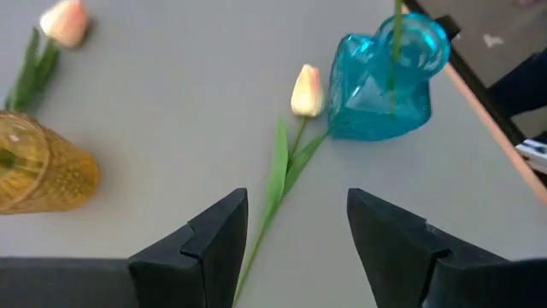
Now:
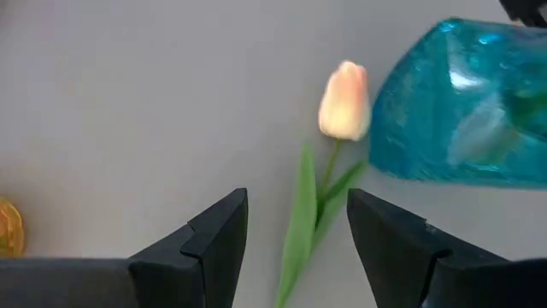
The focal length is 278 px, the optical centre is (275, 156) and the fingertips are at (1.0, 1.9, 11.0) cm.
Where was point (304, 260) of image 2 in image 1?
[279, 197]
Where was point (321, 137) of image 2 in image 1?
[292, 115]
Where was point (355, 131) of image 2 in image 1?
[313, 110]
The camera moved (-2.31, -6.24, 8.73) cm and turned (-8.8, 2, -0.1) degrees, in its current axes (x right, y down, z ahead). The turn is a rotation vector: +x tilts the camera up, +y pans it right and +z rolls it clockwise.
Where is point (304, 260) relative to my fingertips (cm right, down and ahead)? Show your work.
Match in image 1: (279, 197)
Lens distortion: small
Corrected for the turn = (279, 197) rotated by (8.8, -2, 0.1) degrees = (269, 154)
Disparity in y = 154 - 260 = -106 px
Pixels from centre = 154 - 156 = -2 px
Depth = (focal length × move down - pixels from centre × move ahead) / disparity = (278 × (-6.24) - (-2) × 8.73) / (-106) = (-1734.72 - (-17.46)) / (-106) = -1717.26 / (-106) = 16.2 cm
Right of the camera = (x - centre x) × depth / focal length = (304 - 275) × 16.2 / 278 = 1.7 cm
Down from the camera = (y - centre y) × depth / focal length = (260 - 156) × 16.2 / 278 = 6.1 cm
From the fingertips = (right, down, depth) - fingertips = (1.7, 6.1, 16.2) - (1.0, 1.9, 11.0) = (0.7, 4.2, 5.2) cm
Between the fingers? no
